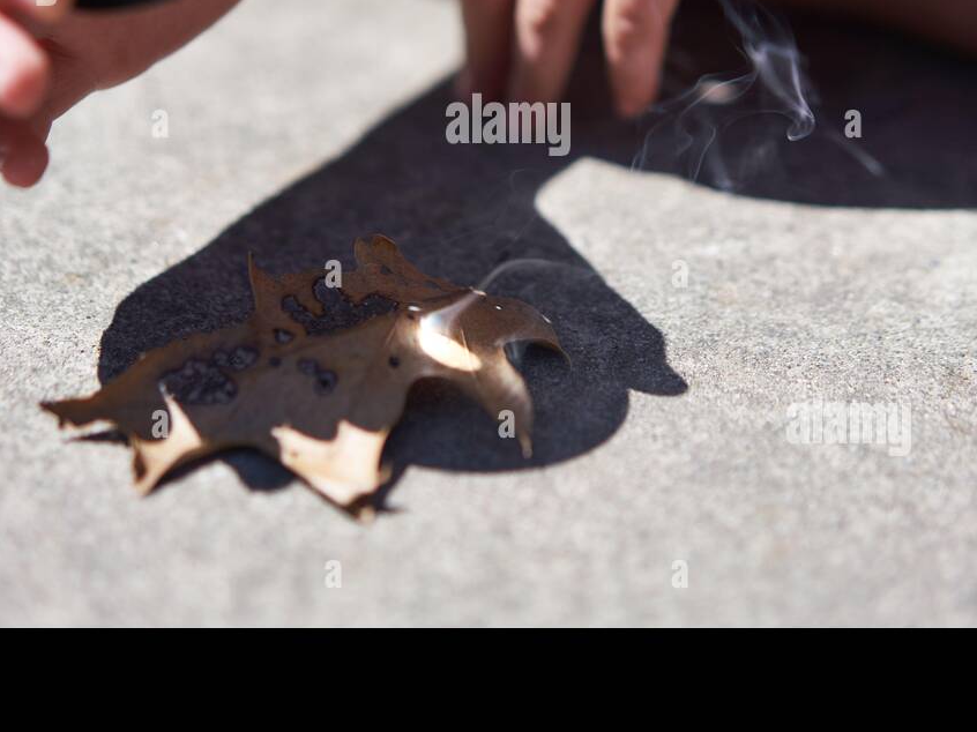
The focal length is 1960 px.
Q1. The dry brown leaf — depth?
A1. Approx. 16.9in

